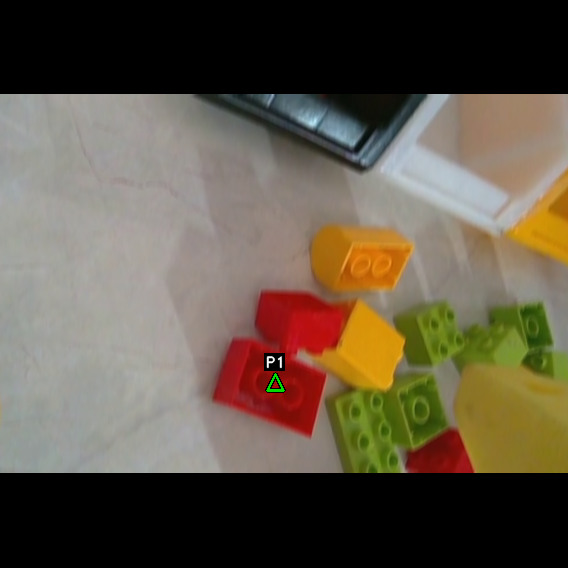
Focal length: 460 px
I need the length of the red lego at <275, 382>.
About 5.2 cm.
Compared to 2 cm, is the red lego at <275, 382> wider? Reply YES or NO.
YES.
